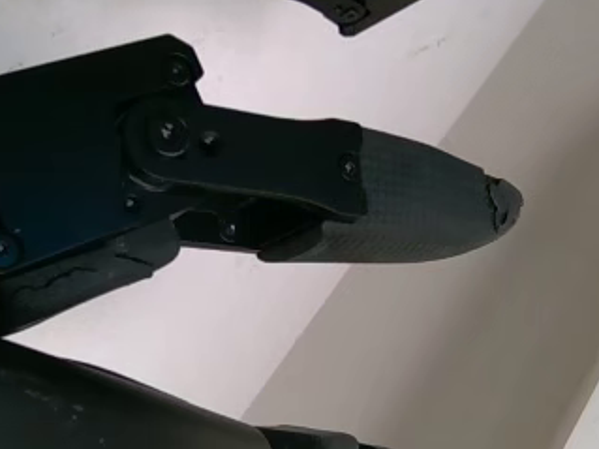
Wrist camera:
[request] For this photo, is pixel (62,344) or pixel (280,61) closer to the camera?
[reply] Pixel (62,344)
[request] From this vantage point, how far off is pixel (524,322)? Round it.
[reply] Approximately 80 centimetres
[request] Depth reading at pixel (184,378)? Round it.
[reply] Approximately 53 centimetres
